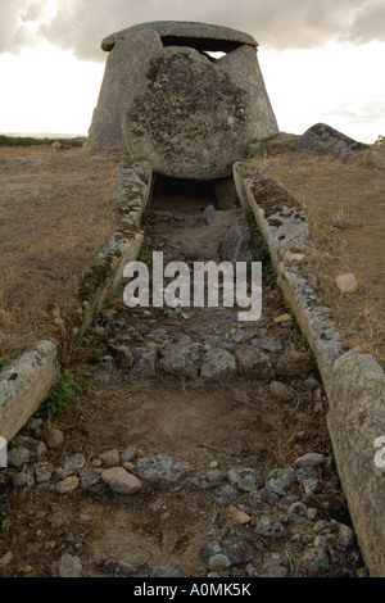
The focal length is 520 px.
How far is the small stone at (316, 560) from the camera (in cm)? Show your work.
Endpoints: (300, 560), (329, 560)
Actual size: about 16.8 cm
Size in pixels = 329 - 300 = 29 px
Distance = focal length * actual size / size in pixels = 520 * 16.8 / 29 = 301.2 cm
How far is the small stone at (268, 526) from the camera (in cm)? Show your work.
Endpoints: (255, 528), (285, 528)
Actual size: about 19.5 cm
Size in pixels = 285 - 255 = 30 px
Distance = focal length * actual size / size in pixels = 520 * 19.5 / 30 = 338.0 cm
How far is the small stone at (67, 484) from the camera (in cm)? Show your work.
Endpoints: (56, 492), (79, 478)
Actual size: about 18.4 cm
Size in pixels = sqrt((79 - 56)^2 + (492 - 478)^2) = 27 px
Distance = focal length * actual size / size in pixels = 520 * 18.4 / 27 = 354.4 cm
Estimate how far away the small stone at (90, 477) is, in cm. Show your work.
Endpoints: (86, 468), (86, 489)
Actual size: about 15.1 cm
Size in pixels = 489 - 468 = 21 px
Distance = focal length * actual size / size in pixels = 520 * 15.1 / 21 = 373.9 cm
